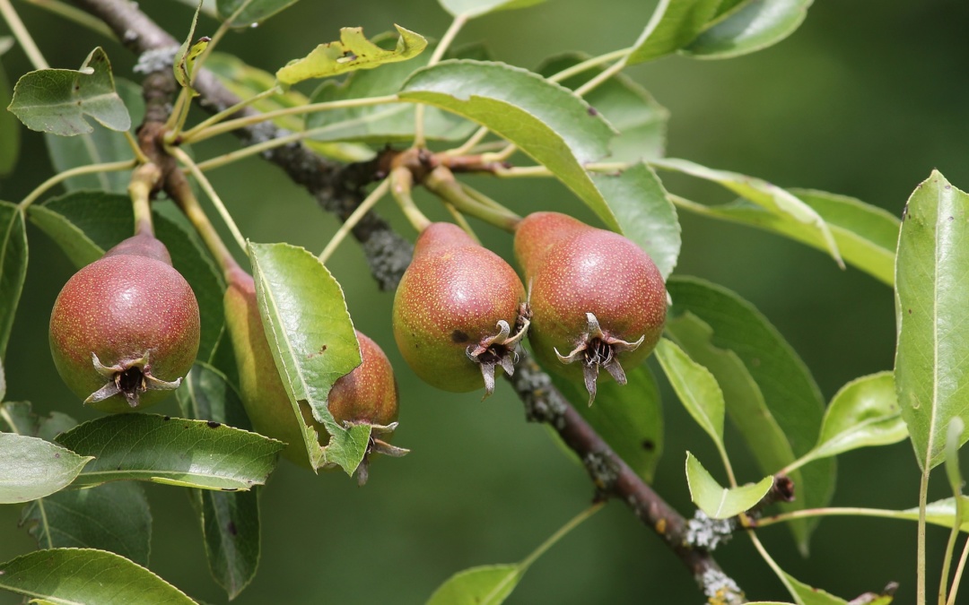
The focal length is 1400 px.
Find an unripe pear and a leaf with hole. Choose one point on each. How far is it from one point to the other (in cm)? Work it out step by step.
Unripe pear: pixel (269, 387), depth ≈ 32.4 cm
Leaf with hole: pixel (171, 452), depth ≈ 31.5 cm
Difference in the image plane ≈ 2.5 cm
Depth difference = 32.4 - 31.5 = 0.9 cm
Straight-line distance = √(difference in the image plane² + depth difference²) = √(2.5² + 0.9²) = 2.7 cm
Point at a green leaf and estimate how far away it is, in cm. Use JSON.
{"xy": [755, 385], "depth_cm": 39.9}
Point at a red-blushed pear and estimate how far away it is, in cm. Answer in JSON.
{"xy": [589, 298], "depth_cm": 31.4}
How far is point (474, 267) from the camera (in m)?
0.319
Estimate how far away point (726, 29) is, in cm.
42.7
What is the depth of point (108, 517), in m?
0.340
